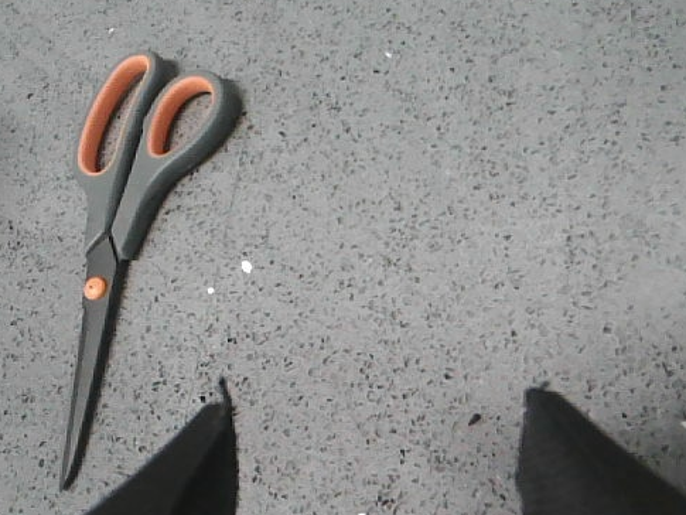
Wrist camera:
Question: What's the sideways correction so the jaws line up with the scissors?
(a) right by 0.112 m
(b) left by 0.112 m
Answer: b

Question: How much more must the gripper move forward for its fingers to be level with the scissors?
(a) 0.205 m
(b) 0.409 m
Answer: a

